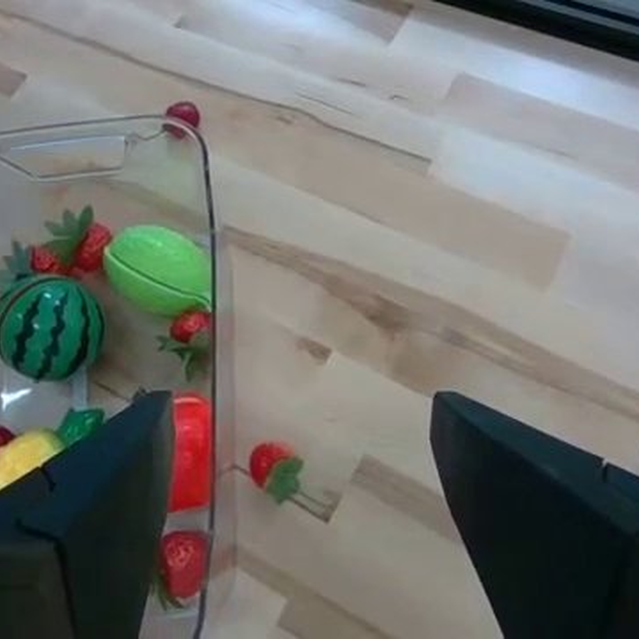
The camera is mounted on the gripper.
Q: Which horizontal direction should the green fruit @ (157, 267) be moved so that it is in the centre of the image, not off to one side?
A: right
Q: Which horizontal direction in the frame leads the small watermelon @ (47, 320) to the green fruit @ (157, 267)?
A: right
